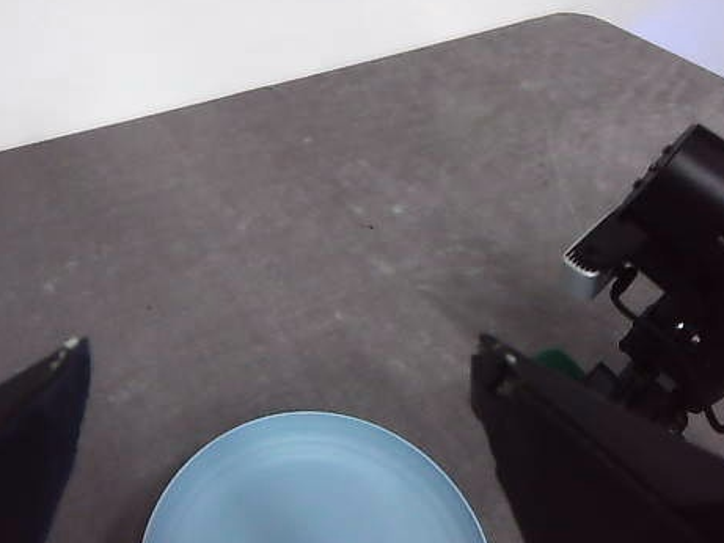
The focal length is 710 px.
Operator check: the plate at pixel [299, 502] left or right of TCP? Going by the photo, right.
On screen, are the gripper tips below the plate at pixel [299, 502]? No.
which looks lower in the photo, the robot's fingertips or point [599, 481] In the photo, point [599, 481] appears lower than the robot's fingertips.
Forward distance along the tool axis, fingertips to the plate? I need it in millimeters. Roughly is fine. 251 mm in the pointing direction.
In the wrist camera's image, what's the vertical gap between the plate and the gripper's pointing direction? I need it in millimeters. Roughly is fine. Offset is 261 mm down.
